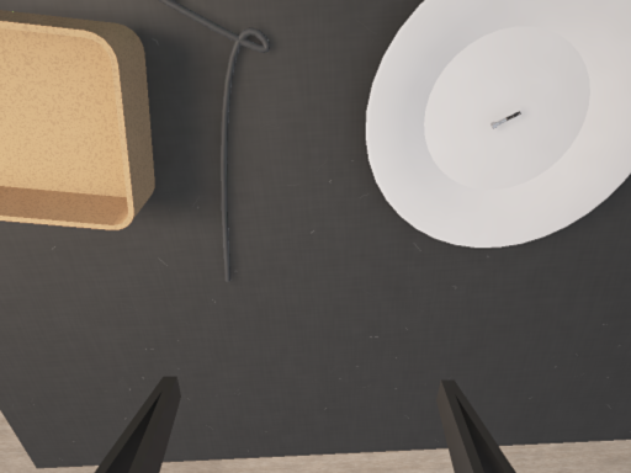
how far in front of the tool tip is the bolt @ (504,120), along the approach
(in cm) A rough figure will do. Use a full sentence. Along the gripper's pointing direction, the bolt @ (504,120) lies ahead of the fingertips by 24 centimetres.
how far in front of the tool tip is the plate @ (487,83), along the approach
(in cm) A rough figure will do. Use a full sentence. Along the gripper's pointing direction, the plate @ (487,83) lies ahead of the fingertips by 24 centimetres.
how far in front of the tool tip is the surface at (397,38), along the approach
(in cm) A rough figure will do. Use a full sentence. Along the gripper's pointing direction, the surface at (397,38) lies ahead of the fingertips by 23 centimetres.
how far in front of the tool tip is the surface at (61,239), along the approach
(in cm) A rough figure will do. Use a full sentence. Along the gripper's pointing direction, the surface at (61,239) lies ahead of the fingertips by 24 centimetres.
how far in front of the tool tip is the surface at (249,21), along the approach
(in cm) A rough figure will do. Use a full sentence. Along the gripper's pointing direction, the surface at (249,21) lies ahead of the fingertips by 25 centimetres.
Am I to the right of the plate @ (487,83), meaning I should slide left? no
